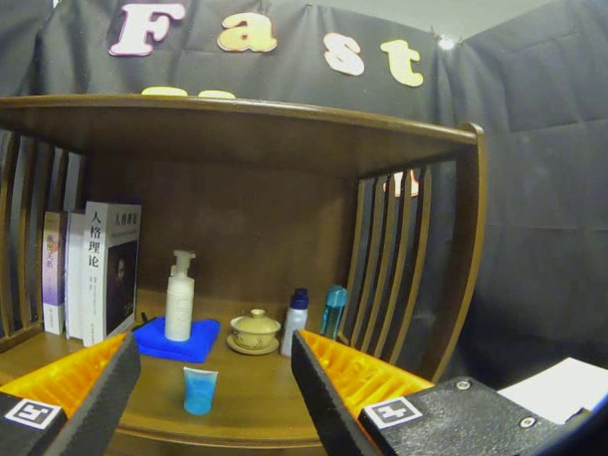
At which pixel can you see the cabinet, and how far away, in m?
[216,226], 0.583 m

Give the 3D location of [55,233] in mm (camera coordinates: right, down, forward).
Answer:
(-360, 18, 379)

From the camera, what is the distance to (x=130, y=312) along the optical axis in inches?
20.85

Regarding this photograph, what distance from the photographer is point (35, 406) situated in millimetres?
54

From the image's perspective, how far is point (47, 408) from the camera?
5.6cm

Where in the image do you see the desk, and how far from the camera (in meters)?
(254, 410), 0.348 meters

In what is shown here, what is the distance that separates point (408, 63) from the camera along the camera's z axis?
1167 mm

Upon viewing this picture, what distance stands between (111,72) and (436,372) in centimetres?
122.0

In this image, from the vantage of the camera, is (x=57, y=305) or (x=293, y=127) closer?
(x=293, y=127)

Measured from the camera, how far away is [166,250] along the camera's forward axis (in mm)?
567

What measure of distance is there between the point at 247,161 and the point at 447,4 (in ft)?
7.776

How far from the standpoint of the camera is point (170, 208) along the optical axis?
56.2 cm

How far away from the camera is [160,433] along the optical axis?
0.858 ft

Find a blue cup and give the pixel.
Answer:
(200, 389)

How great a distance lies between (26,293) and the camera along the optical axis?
0.337 metres

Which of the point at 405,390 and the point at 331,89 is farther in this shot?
the point at 331,89

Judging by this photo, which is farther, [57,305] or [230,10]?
[230,10]

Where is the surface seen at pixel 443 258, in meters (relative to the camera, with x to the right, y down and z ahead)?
(0.560, 0.144, 1.204)

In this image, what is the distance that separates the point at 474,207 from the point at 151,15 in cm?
124.5

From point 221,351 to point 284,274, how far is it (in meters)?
0.204
